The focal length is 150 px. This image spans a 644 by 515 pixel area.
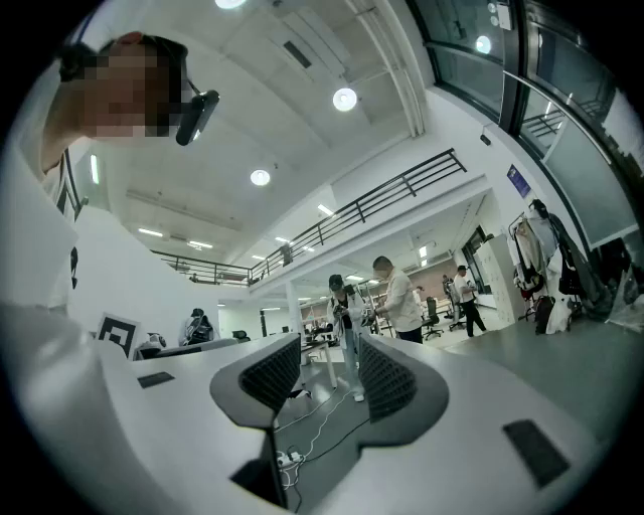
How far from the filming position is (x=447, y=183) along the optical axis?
2.29 metres

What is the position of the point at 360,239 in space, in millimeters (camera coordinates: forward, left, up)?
(3308, -757, 446)

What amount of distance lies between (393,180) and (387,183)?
0.16 metres

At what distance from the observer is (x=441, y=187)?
7.726ft

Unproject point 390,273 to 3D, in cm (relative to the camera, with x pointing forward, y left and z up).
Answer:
(161.1, -71.4, -14.6)

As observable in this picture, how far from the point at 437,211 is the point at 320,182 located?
10.937 feet

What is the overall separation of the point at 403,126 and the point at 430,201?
8.313ft

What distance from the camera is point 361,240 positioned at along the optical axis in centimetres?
328.9

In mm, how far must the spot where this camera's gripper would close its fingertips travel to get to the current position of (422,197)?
3339

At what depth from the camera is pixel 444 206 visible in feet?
7.76

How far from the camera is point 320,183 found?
4371mm

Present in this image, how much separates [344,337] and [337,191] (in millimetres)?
3916

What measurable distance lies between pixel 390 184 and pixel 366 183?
0.68m

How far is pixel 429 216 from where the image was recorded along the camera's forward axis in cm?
253.9

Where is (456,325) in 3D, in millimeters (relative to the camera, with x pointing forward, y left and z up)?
(3376, -3722, -1880)

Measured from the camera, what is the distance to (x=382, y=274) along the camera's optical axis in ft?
5.38

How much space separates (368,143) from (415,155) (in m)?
1.37

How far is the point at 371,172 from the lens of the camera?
3.68 meters

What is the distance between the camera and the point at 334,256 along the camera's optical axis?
11.969 feet
